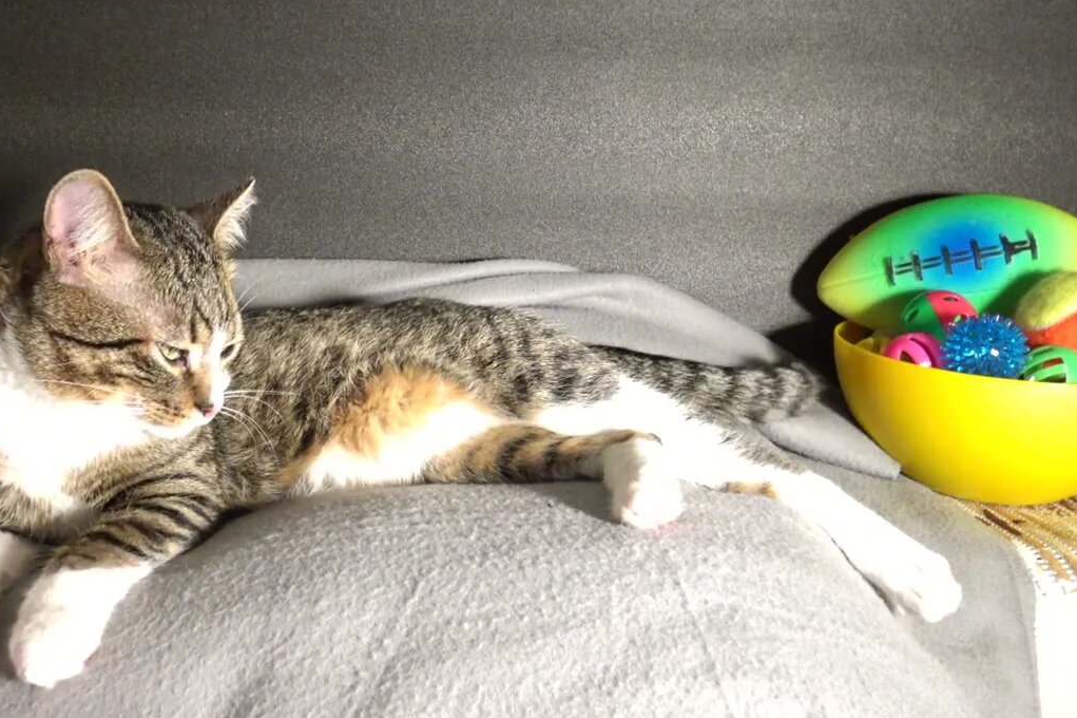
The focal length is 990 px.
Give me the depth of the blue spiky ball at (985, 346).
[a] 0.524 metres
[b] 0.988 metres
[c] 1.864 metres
a
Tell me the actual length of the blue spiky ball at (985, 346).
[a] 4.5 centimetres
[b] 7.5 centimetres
a
